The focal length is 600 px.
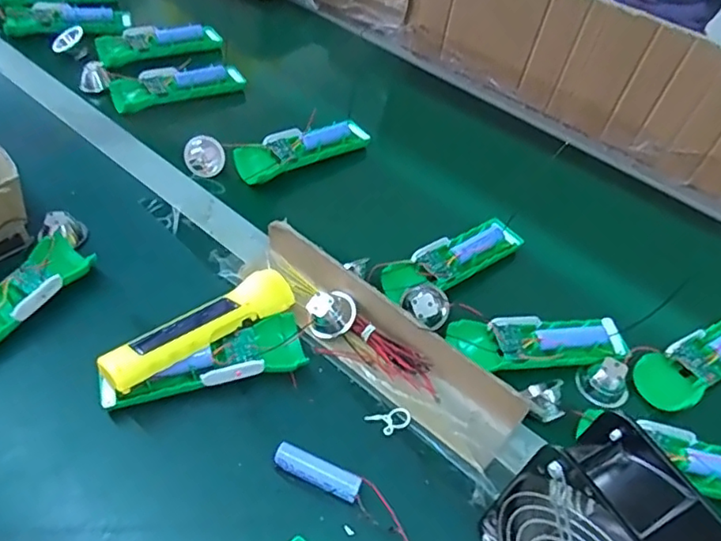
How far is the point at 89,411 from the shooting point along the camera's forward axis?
0.46m

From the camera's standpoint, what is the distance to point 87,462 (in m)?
0.44

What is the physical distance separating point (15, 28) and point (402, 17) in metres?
0.55

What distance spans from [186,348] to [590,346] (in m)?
0.35

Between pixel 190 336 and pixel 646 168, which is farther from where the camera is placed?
pixel 646 168

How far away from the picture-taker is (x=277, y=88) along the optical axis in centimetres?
100.3

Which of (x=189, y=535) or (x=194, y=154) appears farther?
(x=194, y=154)

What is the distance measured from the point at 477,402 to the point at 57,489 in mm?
333

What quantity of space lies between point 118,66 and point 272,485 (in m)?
0.59

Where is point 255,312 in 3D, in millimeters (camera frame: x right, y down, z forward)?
(-89, 36, 500)

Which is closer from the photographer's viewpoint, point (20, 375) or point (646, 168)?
point (20, 375)

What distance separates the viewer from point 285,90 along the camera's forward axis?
1002 mm

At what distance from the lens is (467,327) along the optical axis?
0.55 m

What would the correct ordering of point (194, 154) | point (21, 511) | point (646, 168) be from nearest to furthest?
point (21, 511) → point (194, 154) → point (646, 168)

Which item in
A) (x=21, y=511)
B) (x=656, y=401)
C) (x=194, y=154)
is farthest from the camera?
(x=194, y=154)

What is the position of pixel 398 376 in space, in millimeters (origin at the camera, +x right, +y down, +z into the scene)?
(32, 90, 512)

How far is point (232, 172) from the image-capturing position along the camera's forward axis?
67.8cm

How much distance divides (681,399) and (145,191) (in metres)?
0.55

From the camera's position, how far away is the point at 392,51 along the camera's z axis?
0.93 m

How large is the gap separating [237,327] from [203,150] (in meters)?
0.26

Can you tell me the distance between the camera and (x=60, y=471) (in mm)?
432

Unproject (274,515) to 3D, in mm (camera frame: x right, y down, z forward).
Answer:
(-63, 178, 433)

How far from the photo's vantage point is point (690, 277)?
84.9 centimetres
